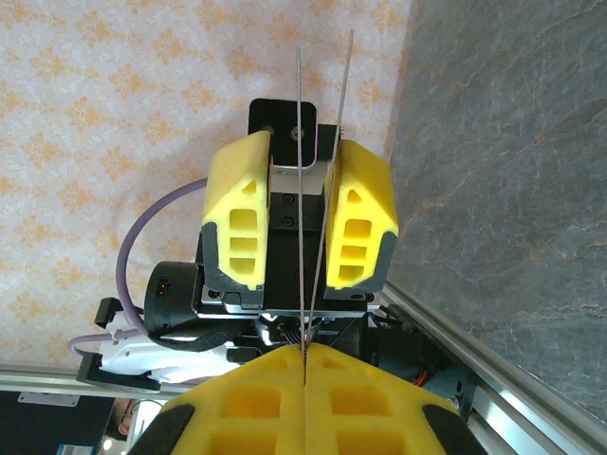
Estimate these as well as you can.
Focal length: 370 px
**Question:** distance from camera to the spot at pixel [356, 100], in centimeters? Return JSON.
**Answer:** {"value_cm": 69.8}

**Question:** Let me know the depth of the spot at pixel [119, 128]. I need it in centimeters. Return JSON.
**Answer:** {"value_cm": 64.1}

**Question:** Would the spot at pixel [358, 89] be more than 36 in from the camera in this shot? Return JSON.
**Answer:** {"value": false}

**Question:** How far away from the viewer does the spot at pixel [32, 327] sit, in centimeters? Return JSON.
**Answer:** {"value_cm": 66.7}

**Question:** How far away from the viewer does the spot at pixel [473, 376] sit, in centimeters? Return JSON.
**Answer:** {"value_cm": 34.3}

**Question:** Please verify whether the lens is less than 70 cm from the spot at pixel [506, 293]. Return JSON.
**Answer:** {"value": true}

